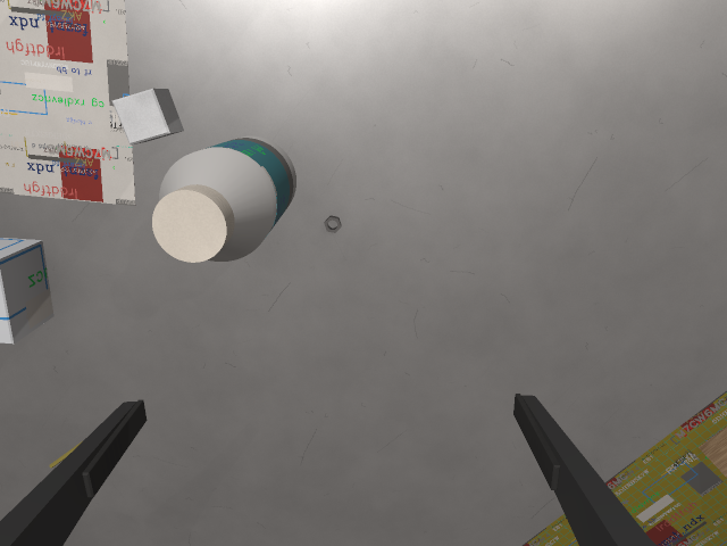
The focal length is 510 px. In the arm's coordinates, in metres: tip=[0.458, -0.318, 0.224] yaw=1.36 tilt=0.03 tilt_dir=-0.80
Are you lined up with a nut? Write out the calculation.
Nut: at (333, 229)
Where the gripper would land: (352, 227)
Offset right in the picture ~ -0.012 m
Offset up in the picture ~ 0.000 m
Picture right, in the arm's axes = (cos(yaw), sin(yaw)) = (cos(1.36), sin(1.36)) = (0.209, 0.978)
Picture up, in the arm's axes = (-sin(yaw), cos(yaw)) = (-0.978, 0.209)
Move = offset right * picture right + offset up * picture up = -0.012 * (0.209, 0.978) + 0.000 * (-0.978, 0.209) = (-0.003, -0.012) m
Target = tip + move = (0.458, -0.318) + (-0.003, -0.012) = (0.455, -0.330) m
Distance to move = sqrt((-0.003)**2 + (-0.012)**2) = 0.012 m
Lined up (within 0.02 m)? 0.012 < 0.02, so yes
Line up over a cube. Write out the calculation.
Cube: at (148, 115)
Where the gripper would land: (352, 227)
Offset right in the picture ~ -0.112 m
Offset up in the picture ~ 0.072 m
Picture right, in the arm's axes = (cos(yaw), sin(yaw)) = (cos(1.36), sin(1.36)) = (0.209, 0.978)
Picture up, in the arm's axes = (-sin(yaw), cos(yaw)) = (-0.978, 0.209)
Move = offset right * picture right + offset up * picture up = -0.112 * (0.209, 0.978) + 0.072 * (-0.978, 0.209) = (-0.094, -0.094) m
Target = tip + move = (0.458, -0.318) + (-0.094, -0.094) = (0.364, -0.412) m
Distance to move = sqrt((-0.094)**2 + (-0.094)**2) = 0.133 m
Lined up already (within 0.02 m)? 0.133 >= 0.02, so no
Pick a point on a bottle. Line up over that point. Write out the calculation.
Bottle: at (223, 199)
Where the gripper would land: (352, 227)
Offset right in the picture ~ -0.049 m
Offset up in the picture ~ 0.041 m
Picture right, in the arm's axes = (cos(yaw), sin(yaw)) = (cos(1.36), sin(1.36)) = (0.209, 0.978)
Picture up, in the arm's axes = (-sin(yaw), cos(yaw)) = (-0.978, 0.209)
Move = offset right * picture right + offset up * picture up = -0.049 * (0.209, 0.978) + 0.041 * (-0.978, 0.209) = (-0.050, -0.039) m
Target = tip + move = (0.458, -0.318) + (-0.050, -0.039) = (0.408, -0.357) m
Distance to move = sqrt((-0.050)**2 + (-0.039)**2) = 0.063 m
Lined up already (within 0.02 m)? 0.063 >= 0.02, so no
